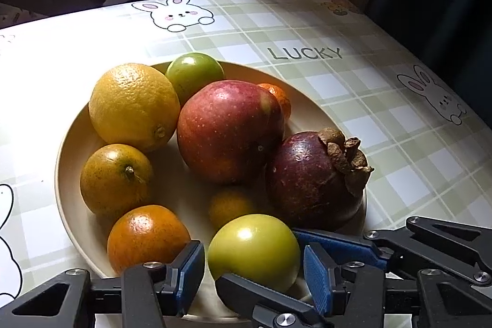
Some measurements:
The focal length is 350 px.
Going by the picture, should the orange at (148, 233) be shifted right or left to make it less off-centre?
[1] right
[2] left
[1] right
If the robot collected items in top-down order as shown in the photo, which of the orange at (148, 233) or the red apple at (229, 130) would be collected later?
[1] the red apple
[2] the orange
[2] the orange
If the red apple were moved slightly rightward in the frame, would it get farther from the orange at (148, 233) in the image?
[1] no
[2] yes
[2] yes
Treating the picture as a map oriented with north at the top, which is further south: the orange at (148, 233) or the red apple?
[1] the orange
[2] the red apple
[1] the orange
